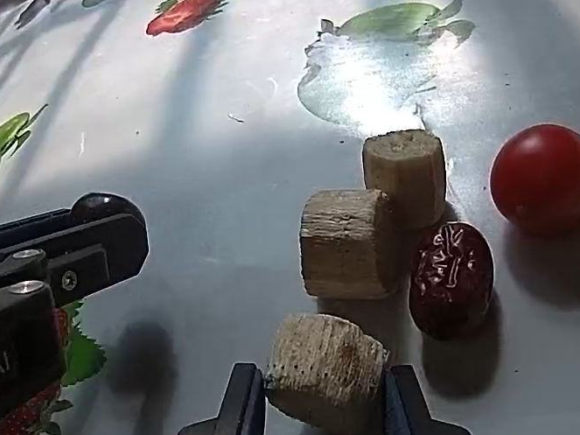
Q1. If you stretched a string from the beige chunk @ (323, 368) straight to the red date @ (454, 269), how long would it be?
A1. 41 millimetres.

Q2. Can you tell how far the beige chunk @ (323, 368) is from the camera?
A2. 111 millimetres.

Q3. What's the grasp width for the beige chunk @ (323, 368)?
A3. 24 millimetres.

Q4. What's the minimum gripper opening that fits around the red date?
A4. 21 millimetres.

